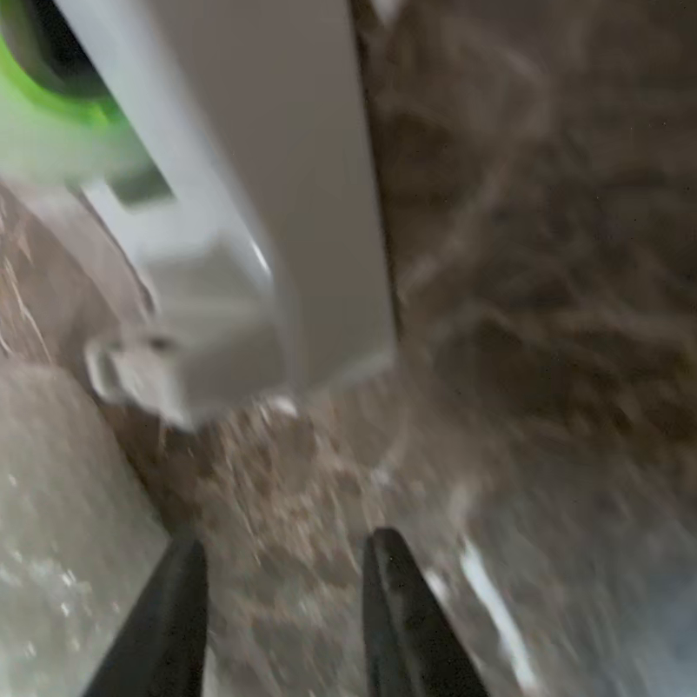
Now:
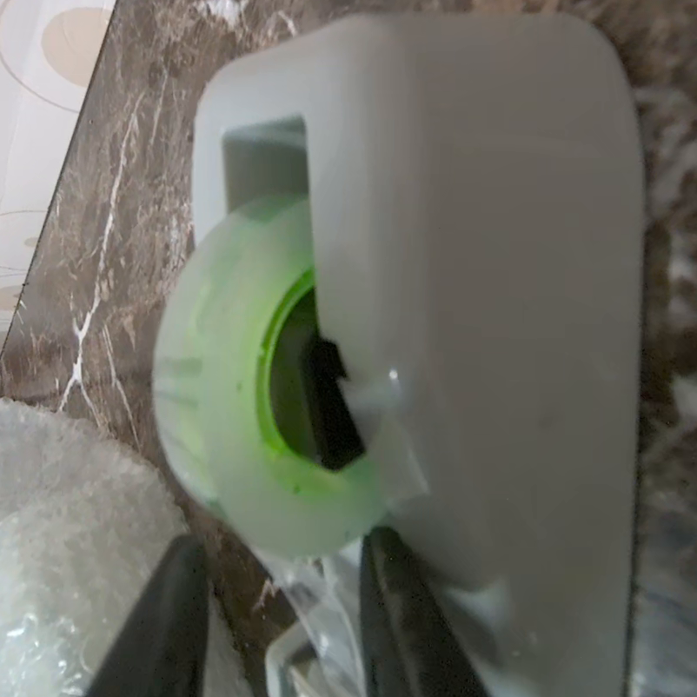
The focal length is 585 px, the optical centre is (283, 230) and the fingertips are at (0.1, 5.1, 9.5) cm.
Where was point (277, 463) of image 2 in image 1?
[30, 99]
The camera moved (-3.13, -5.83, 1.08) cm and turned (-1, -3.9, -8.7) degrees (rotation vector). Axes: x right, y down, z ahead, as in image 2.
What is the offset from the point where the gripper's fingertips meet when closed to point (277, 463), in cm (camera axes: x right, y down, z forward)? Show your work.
Match in image 1: (30, 99)
Lens distortion: small
Corrected for the turn = (30, 99) rotated by (1, 3.9, 8.7) degrees = (98, 59)
Parallax in y = 59 - 463 = -404 px
Pixels from centre = 59 - 230 = -171 px
Depth = (focal length * move down - pixels from centre * move ahead) / parallax = (585 * (-5.83) - (-171) * 1.08) / (-404) = (-3410.55 - (-184.68)) / (-404) = -3225.87 / (-404) = 8.0 cm
Right of the camera ~ -0.1 cm
Down from the camera ~ 3.0 cm
From the fingertips = (right, down, depth) - fingertips = (-0.1, 3.0, 8.0) - (0.1, 5.1, 9.5) = (-0.2, -2.1, -1.5) cm
Would the fingertips close on that exact spot? no
